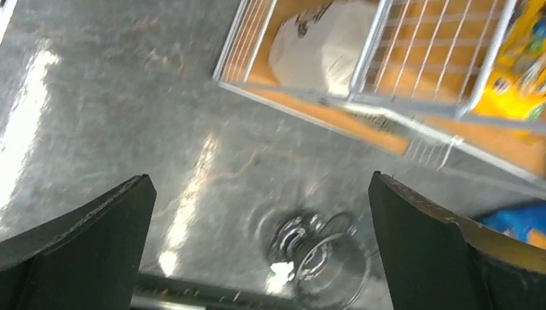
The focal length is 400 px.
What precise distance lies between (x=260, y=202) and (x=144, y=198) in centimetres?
36.5

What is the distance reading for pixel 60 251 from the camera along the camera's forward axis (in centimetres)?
8.1

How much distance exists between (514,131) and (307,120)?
0.25m

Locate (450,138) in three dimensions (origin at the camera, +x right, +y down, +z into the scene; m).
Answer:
(0.116, -0.011, 0.265)

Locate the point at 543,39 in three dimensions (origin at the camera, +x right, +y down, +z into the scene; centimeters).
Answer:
(16.6, -7.1, 24.2)

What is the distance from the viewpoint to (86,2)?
1.188 feet

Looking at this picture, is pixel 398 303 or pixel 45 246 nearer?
pixel 45 246

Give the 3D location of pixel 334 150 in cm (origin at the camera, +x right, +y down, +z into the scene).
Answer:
(8.0, -0.6, 52.9)

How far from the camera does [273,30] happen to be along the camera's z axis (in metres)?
0.45

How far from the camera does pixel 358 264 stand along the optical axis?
0.49 meters

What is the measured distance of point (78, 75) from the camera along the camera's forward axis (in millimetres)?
374

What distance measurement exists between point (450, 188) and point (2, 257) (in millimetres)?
668

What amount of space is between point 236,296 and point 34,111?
31.8 centimetres

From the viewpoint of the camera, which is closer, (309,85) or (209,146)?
(309,85)

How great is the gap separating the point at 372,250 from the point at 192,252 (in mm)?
273

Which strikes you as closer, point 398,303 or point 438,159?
point 398,303

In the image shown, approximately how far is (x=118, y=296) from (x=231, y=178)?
35.7cm

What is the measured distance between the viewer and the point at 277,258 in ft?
1.73

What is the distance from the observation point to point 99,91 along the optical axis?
0.39 m

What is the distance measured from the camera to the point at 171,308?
0.47m

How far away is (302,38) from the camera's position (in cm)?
38.5

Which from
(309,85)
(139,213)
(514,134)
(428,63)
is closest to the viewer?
(139,213)

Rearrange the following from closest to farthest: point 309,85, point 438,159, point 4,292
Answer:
point 4,292 → point 309,85 → point 438,159
